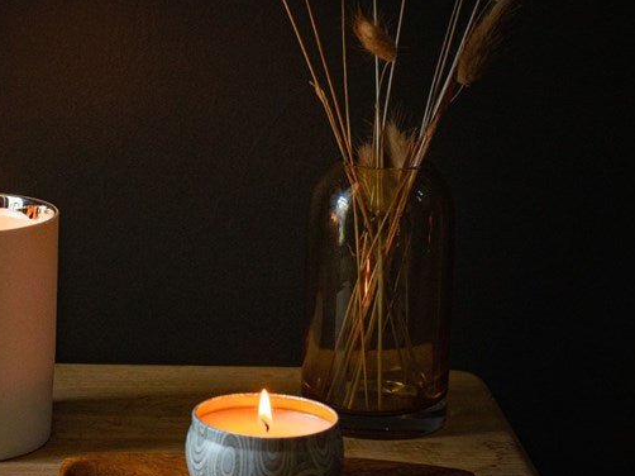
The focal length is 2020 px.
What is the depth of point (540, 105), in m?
1.077
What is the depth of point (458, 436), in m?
0.976
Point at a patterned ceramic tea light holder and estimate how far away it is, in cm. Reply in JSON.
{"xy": [265, 455], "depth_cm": 85.5}
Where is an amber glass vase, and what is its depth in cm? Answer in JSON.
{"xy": [380, 299], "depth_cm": 96.6}
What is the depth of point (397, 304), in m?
0.977
